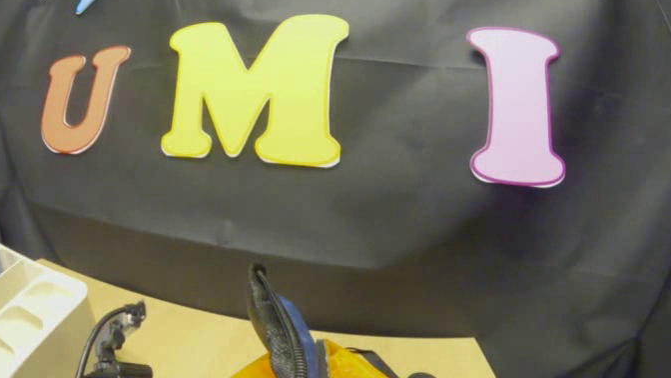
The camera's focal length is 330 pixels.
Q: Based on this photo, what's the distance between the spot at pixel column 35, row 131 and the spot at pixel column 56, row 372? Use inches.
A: Approximately 28.4 in
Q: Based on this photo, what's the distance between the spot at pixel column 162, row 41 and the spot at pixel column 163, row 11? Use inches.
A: Approximately 3.7 in
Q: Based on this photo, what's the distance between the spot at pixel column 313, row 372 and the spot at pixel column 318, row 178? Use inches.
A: Approximately 18.6 in
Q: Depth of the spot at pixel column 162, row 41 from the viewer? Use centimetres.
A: Approximately 56.8 cm
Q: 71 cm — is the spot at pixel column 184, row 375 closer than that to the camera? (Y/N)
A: Y
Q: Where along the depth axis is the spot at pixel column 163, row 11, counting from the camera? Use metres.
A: Approximately 0.559 m
